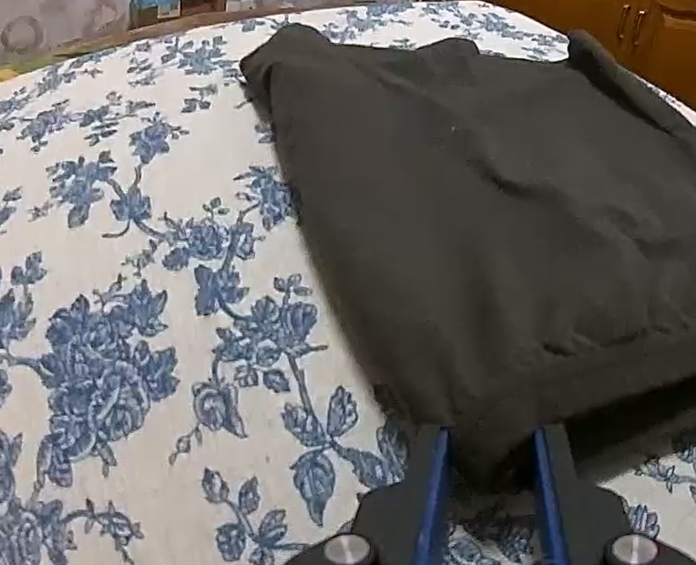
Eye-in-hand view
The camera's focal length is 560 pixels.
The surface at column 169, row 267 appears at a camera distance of 18.9 cm.
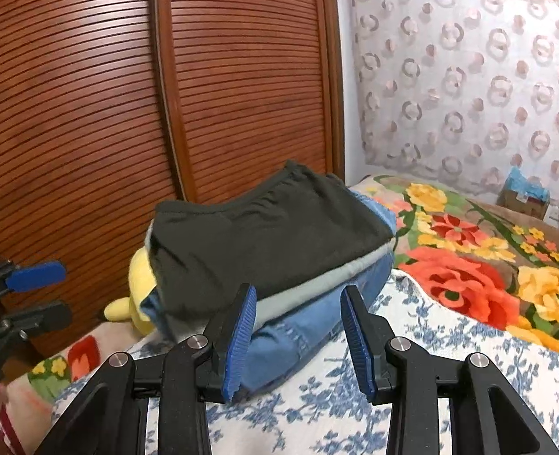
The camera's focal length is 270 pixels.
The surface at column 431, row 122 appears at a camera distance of 158.0 cm.
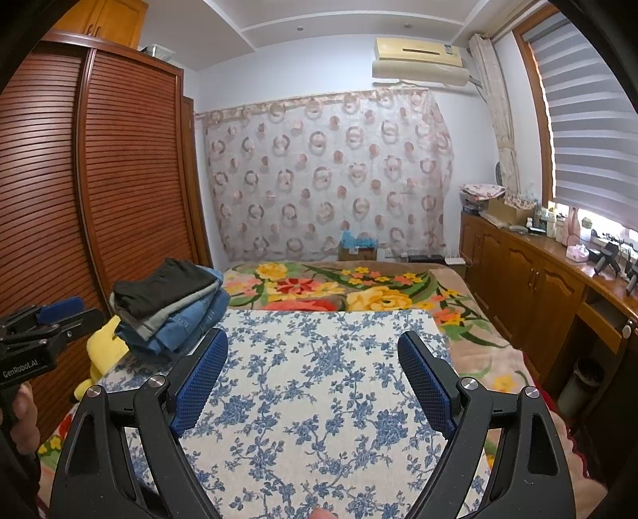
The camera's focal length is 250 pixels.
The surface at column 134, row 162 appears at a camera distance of 85.8 cm.
